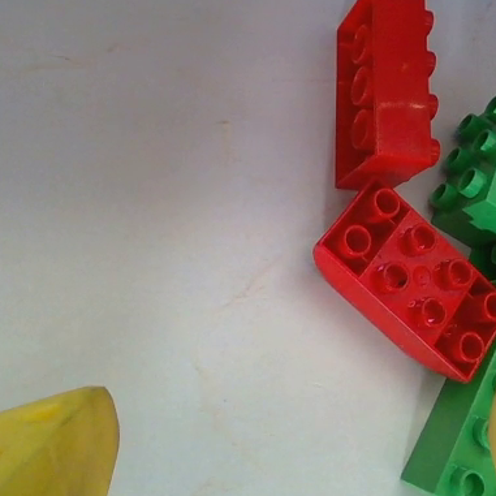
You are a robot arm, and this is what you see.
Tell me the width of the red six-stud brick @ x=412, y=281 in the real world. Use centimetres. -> Approximately 3.5 cm.
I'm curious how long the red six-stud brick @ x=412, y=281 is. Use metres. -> Approximately 0.061 m.
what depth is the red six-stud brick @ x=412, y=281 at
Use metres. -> Approximately 0.157 m.
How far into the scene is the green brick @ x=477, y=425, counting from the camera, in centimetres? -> Approximately 15.3 cm.
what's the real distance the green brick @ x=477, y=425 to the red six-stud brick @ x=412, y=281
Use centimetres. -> Approximately 4.7 cm.
